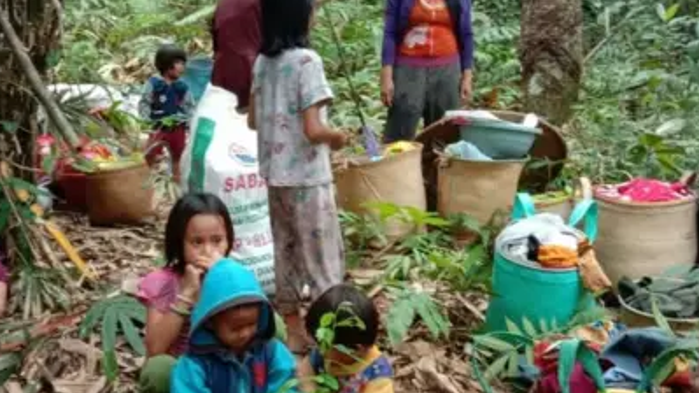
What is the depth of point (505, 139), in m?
4.410
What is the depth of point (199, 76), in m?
6.508
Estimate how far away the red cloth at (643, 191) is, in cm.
384.4
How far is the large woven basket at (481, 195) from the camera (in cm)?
430.1
